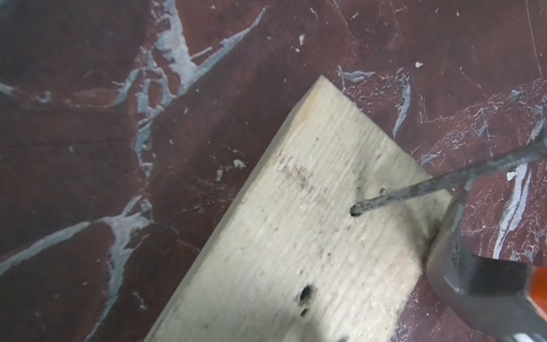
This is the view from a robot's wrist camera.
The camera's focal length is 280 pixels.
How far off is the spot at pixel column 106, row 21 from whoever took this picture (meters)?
0.132
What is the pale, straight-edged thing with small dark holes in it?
It is a piece of wood.
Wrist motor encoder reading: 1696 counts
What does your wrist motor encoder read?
1696 counts
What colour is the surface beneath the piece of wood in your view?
Dark reddish brown with pale grey veins
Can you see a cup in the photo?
No, there is no cup in view.
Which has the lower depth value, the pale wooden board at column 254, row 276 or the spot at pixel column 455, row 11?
pale wooden board at column 254, row 276
